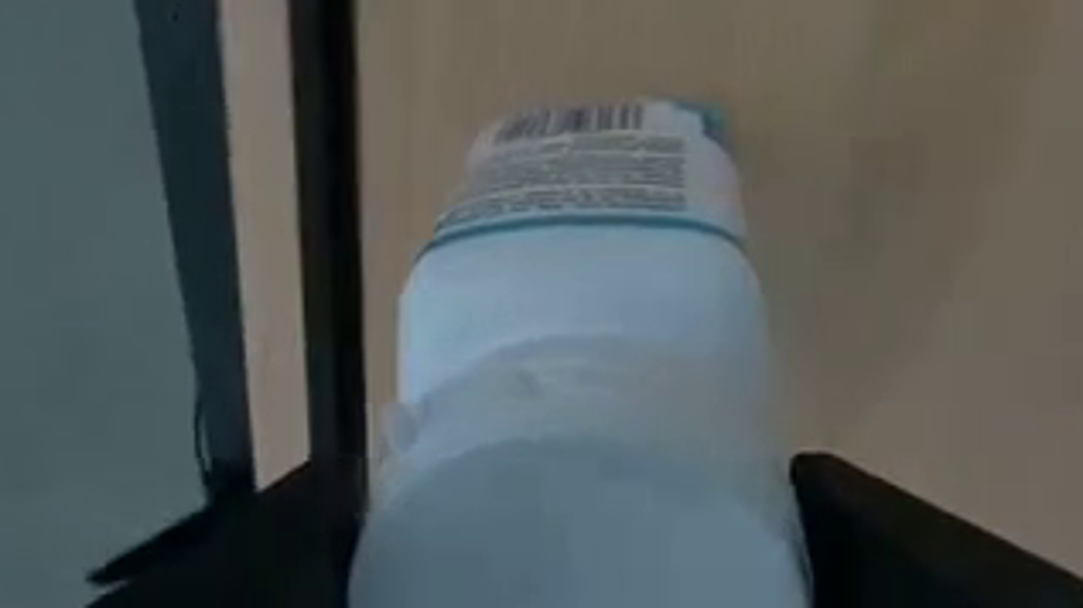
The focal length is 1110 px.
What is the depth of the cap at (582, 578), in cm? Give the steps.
True size ≈ 3.6 cm
Edges: (353, 578), (804, 578)
Size in the image = 804 - 353 = 451 px
Depth = focal length * true size / size in the image = 1110 * 3.6 / 451 = 8.9 cm
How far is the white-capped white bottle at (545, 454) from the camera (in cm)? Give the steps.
True size ≈ 3.4 cm
Edges: (375, 469), (776, 434)
Size in the image = sqrt((776 - 375)^2 + (469 - 434)^2) = 403 px
Depth = focal length * true size / size in the image = 1110 * 3.4 / 403 = 9.4 cm
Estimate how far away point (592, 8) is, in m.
0.15
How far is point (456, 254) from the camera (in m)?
0.11
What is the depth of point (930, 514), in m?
0.09
